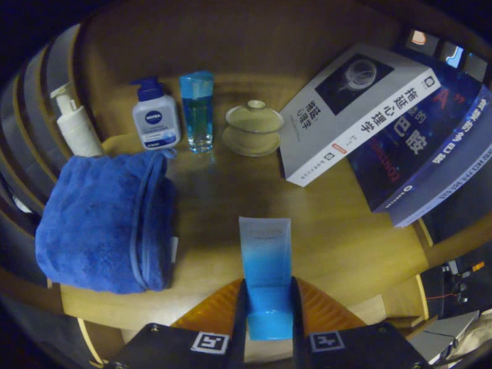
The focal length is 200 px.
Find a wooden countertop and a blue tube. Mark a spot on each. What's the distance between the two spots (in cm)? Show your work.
Wooden countertop: at (341, 236), depth ≈ 24.4 cm
Blue tube: at (265, 265), depth ≈ 14.5 cm
Offset across the image ≈ 9.3 cm
Depth offset = 24.4 - 14.5 = 9.9 cm
Total distance = sqrt(offset across the image^2 + depth offset^2) = sqrt(9.3^2 + 9.9^2) = 13.6 cm
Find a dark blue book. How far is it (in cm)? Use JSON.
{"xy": [430, 155], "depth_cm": 16.3}
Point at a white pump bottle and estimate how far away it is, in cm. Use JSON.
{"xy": [154, 118], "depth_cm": 21.6}
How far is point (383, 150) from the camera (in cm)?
23.8
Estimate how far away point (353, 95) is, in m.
0.184
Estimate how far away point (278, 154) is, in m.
0.308
